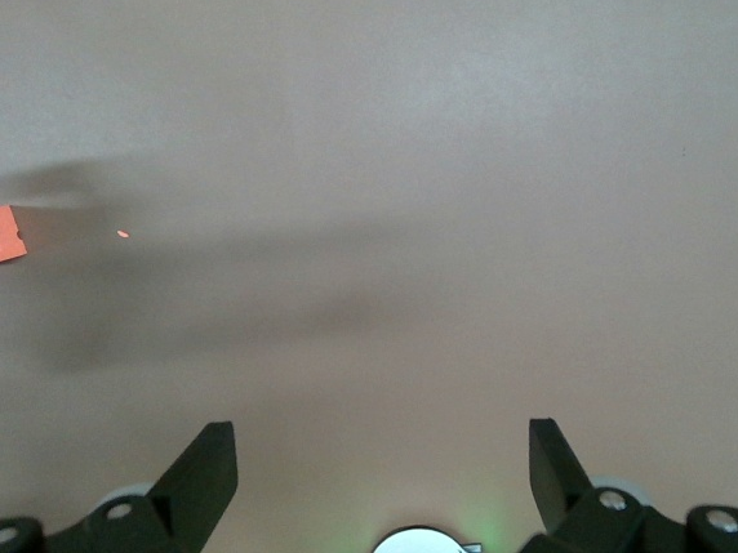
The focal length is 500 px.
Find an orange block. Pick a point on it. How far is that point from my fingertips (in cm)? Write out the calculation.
Where the fingertips would meet: at (383, 427), depth: about 16.4 cm
Orange block: at (13, 246), depth: about 61.5 cm
Ahead = object depth - fingertip depth = 61.5 - 16.4 = 45.1 cm
Right of the fingertips: about -49.0 cm
Down from the fingertips: about -5.8 cm
Straight-line distance = sqrt(ahead^2 + right^2 + down^2) = sqrt(45.1^2 + (-49.0)^2 + (-5.8)^2) = 66.8 cm
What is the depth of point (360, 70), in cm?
58.7
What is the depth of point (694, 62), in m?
0.59
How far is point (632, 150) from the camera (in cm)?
60.8
